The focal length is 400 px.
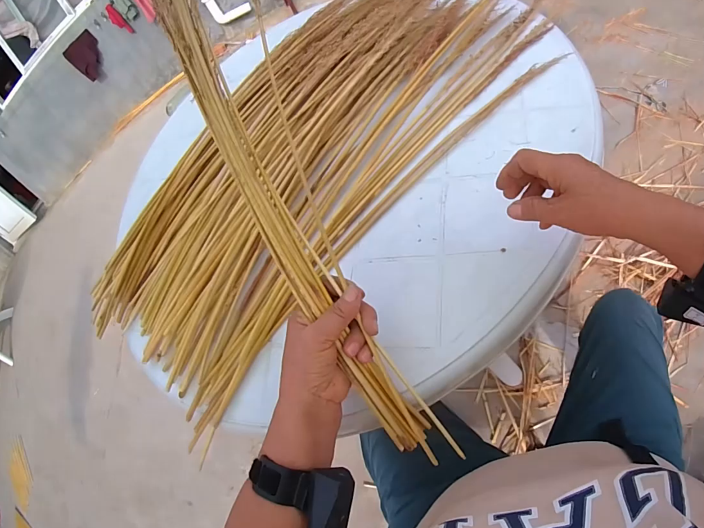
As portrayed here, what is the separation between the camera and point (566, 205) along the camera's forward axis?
0.261m

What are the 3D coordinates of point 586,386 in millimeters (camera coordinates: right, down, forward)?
(323, 183, 472)

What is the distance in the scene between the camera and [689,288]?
9.22 inches

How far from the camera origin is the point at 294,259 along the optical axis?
0.339m

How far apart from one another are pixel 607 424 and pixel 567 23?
6.157ft

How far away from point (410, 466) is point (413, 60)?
577 mm

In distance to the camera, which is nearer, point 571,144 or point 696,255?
point 696,255

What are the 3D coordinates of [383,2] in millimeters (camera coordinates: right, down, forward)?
(29, -472, 609)

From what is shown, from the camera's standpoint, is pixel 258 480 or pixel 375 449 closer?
pixel 258 480

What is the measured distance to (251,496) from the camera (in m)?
0.299

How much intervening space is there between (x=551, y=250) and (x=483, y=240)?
72mm

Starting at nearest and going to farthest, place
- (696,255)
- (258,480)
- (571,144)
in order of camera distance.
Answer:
(696,255) → (258,480) → (571,144)

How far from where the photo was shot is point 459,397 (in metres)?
0.944

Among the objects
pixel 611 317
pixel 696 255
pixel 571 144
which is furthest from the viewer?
pixel 611 317

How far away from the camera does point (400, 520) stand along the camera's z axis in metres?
0.445

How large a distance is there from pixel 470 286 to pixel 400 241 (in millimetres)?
97

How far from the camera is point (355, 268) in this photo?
44.6cm

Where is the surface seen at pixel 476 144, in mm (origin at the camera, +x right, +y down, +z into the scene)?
(147, -145, 447)

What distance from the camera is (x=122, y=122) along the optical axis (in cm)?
279.8

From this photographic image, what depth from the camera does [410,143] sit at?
0.483 m

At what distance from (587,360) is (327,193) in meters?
0.445

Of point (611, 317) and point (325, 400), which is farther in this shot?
point (611, 317)

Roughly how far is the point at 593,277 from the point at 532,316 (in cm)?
78.5
